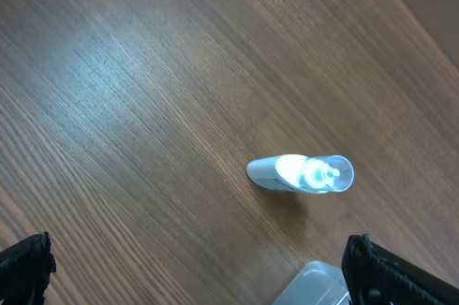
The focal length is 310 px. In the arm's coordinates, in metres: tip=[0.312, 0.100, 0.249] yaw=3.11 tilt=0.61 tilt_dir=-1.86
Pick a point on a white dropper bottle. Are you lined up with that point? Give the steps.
White dropper bottle: pixel (290, 171)
Where the gripper would land if lowered straight down: (157, 200)
Gap right in the picture ≈ 0.117 m
Gap up in the picture ≈ 0.033 m
Picture right, in the arm's axes = (cos(yaw), sin(yaw)) = (cos(3.11), sin(3.11)) = (-1.000, 0.032)
Picture up, in the arm's axes = (-sin(yaw), cos(yaw)) = (-0.032, -1.000)
Move = gap right × picture right + gap up × picture up = 0.117 × (-1.000, 0.032) + 0.033 × (-0.032, -1.000) = (-0.118, -0.029) m
New position = tip + move = (0.312, 0.100) + (-0.118, -0.029) = (0.194, 0.071) m
Length of the move = √((-0.118)² + (-0.029)²) = 0.122 m
Lined up (within 0.02 m)? 0.122 ≥ 0.02, so no
